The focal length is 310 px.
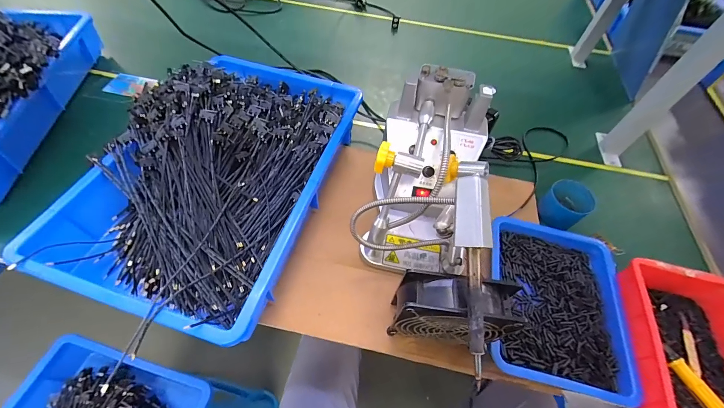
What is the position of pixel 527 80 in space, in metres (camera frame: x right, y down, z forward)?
(0.489, -0.363, 0.909)

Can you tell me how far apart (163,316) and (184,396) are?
35.2cm

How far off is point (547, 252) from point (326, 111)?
406 mm

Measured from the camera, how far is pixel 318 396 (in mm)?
490

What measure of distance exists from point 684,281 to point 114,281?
0.73 meters

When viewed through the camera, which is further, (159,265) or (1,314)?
(1,314)

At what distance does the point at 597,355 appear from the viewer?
37.8 centimetres

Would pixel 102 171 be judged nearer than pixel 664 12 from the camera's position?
Yes

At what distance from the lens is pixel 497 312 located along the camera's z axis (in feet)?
1.03

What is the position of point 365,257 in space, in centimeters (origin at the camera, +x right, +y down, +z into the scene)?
(0.5, 7.6, 43.5)

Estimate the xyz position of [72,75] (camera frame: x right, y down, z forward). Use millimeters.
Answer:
(-557, -247, 593)

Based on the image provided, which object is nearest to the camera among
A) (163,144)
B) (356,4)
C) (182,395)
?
(163,144)

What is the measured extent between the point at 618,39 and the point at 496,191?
25.02 inches

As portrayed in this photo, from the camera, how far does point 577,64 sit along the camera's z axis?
78.4 centimetres

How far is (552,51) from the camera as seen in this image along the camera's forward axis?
2.748ft

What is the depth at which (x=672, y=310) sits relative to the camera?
16.40 inches

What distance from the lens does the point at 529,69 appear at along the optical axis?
89.0 cm

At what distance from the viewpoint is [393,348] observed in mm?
380

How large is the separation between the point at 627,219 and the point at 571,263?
28.7 cm

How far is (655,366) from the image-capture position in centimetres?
34.8

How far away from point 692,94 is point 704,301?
2.675ft

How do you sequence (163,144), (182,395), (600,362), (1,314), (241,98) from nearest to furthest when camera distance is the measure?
1. (600,362)
2. (163,144)
3. (241,98)
4. (182,395)
5. (1,314)
